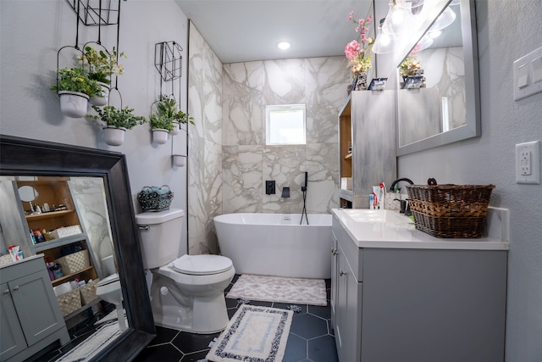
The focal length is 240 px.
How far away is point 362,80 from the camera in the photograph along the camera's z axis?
2.03 meters

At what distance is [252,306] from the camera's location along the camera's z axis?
207cm

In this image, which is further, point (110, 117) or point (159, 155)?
point (159, 155)

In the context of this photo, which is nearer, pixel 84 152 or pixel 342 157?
pixel 84 152

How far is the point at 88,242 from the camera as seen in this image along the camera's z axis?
4.43ft

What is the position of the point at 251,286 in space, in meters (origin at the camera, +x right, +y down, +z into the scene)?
(-0.20, 1.07, 2.44)

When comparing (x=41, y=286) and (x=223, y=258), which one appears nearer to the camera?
(x=41, y=286)

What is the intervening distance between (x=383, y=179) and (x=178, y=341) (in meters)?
1.91

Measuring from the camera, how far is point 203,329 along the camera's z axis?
1.73m

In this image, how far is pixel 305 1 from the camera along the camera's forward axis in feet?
7.77

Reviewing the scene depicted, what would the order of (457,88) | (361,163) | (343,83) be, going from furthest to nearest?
(343,83), (361,163), (457,88)

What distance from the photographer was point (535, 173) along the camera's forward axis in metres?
0.68

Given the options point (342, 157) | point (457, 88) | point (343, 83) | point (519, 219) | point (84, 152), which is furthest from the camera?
point (343, 83)

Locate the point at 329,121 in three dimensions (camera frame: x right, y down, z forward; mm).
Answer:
(836, -842, 3389)

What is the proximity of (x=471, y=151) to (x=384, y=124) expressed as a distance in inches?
38.0

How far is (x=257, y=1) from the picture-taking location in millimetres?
2367

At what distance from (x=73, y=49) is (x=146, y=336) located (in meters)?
1.79

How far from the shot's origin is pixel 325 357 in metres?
1.48

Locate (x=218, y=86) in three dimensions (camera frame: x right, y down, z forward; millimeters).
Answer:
(-775, -1376, 3490)

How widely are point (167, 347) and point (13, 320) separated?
897 mm

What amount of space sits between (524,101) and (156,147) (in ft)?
7.40

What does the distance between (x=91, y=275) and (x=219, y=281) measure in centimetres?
75

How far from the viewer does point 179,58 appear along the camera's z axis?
8.03ft
